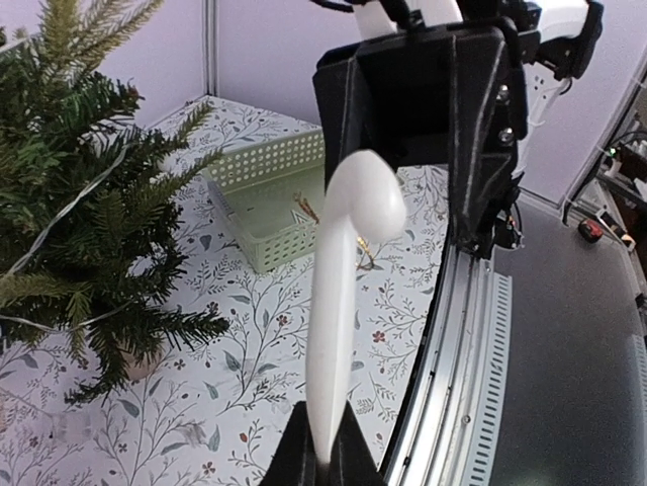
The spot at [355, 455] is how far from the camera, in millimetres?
64 millimetres
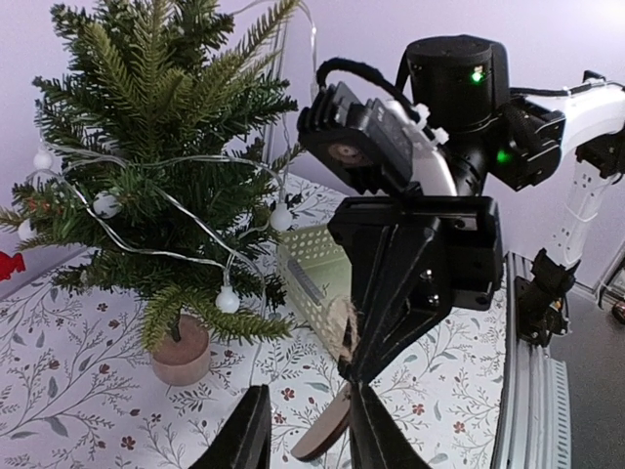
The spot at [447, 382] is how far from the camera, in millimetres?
410 millimetres
